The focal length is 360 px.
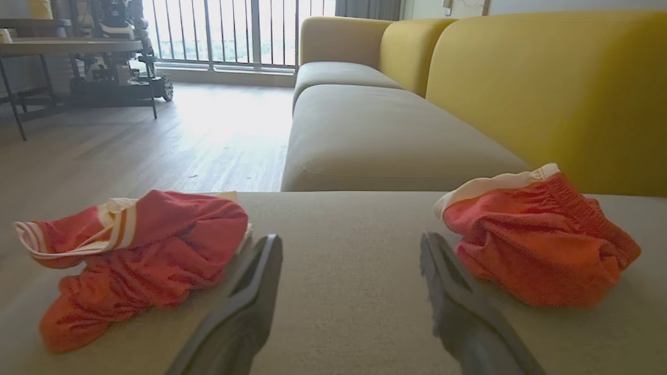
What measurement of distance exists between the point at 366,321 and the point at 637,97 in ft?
2.412

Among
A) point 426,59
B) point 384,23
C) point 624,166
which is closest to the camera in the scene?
point 624,166

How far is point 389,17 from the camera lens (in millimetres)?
3701

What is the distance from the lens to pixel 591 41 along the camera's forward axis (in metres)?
0.731

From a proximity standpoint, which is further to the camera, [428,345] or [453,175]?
[453,175]

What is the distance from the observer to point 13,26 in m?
2.302

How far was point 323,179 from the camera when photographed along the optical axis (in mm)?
726

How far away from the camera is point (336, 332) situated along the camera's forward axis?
0.892 ft

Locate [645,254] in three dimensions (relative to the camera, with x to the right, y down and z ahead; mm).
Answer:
(354, 75, 379)

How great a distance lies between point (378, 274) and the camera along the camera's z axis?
1.101 ft

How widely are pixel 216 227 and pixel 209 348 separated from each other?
25.7cm

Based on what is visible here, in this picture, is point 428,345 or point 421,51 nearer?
point 428,345

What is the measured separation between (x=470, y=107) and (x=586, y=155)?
21.80 inches

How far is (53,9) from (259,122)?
195.4 cm

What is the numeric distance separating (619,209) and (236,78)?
3807 mm

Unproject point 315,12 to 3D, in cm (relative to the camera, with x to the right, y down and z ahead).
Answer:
(-18.7, -181.7, 386.7)

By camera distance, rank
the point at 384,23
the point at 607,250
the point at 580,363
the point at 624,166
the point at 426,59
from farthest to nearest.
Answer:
the point at 384,23 > the point at 426,59 > the point at 624,166 > the point at 607,250 > the point at 580,363

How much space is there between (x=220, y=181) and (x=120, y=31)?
1819mm

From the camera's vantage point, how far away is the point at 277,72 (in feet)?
12.948

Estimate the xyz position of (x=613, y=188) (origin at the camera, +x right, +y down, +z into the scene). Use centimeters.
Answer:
(58.9, 0.0, 72.1)

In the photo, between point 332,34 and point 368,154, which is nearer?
point 368,154

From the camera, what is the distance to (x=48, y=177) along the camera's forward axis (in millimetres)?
1495

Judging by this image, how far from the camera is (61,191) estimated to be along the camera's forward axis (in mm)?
1379
